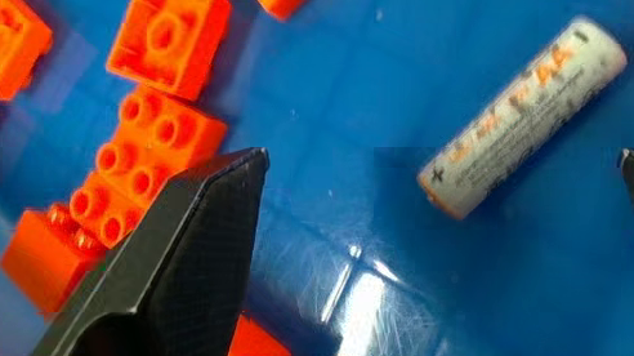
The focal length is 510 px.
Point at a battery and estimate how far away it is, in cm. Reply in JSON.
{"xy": [523, 116], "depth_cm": 10.8}
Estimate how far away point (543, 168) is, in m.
0.11
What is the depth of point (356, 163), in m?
0.14
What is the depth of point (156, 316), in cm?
6.1
